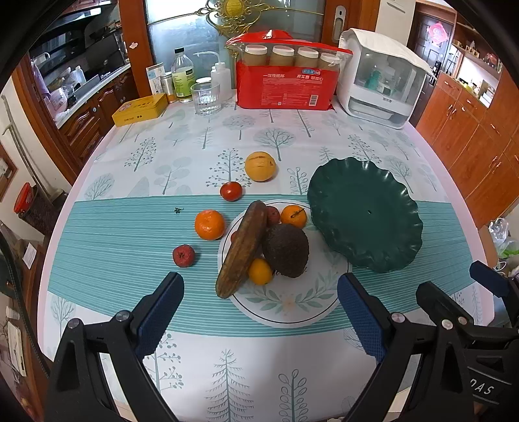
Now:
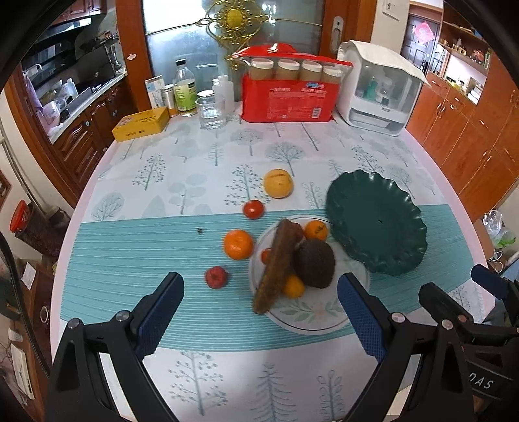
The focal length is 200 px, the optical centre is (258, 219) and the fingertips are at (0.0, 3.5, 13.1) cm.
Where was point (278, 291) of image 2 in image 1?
[243, 275]
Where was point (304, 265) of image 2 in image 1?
[272, 250]
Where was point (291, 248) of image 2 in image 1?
[260, 231]
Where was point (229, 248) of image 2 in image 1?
[199, 227]
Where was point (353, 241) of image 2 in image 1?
[335, 230]
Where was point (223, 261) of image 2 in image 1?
[195, 241]
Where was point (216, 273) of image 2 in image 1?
[184, 252]
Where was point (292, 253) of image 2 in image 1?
[259, 236]
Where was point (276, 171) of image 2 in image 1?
[258, 154]
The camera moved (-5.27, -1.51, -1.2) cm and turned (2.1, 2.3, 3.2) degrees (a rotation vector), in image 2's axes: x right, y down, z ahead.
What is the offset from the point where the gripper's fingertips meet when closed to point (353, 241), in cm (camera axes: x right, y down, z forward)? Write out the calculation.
Same point in image 1: (335, 230)
Lens distortion: too large to triangulate
Depth ≈ 31.3 cm
Right of the camera ≈ 16.3 cm
Down from the camera ≈ 3.6 cm
Offset = (right, down, depth) - fingertips = (16.3, 3.6, 31.3) - (0.0, 3.5, 13.1) = (16.3, 0.1, 18.2) cm
If I closed now, would that point be between the fingertips? no
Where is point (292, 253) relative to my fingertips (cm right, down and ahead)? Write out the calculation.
Same point in image 1: (259, 236)
Lens distortion: small
Corrected for the turn = (259, 236) rotated by (-2.1, -2.3, -3.2) degrees = (252, 244)
Parallax in x = 252 - 292 = -40 px
Pixels from centre = 252 - 258 = -6 px
Depth = (focal length · move right - pixels from centre · move ahead) / parallax = (200 · (-5.27) - (-6) · (-1.2)) / (-40) = (-1054 - 7.2) / (-40) = -1061.2 / (-40) = 26.5 cm
Right of the camera = (x - centre x) · depth / focal length = (292 - 258) · 26.5 / 200 = 4.5 cm
Down from the camera = (y - centre y) · depth / focal length = (253 - 219) · 26.5 / 200 = 4.5 cm
Offset = (right, down, depth) - fingertips = (4.5, 4.5, 26.5) - (0.0, 3.5, 13.1) = (4.5, 1.0, 13.4) cm
If I closed now, would that point be between the fingertips? no
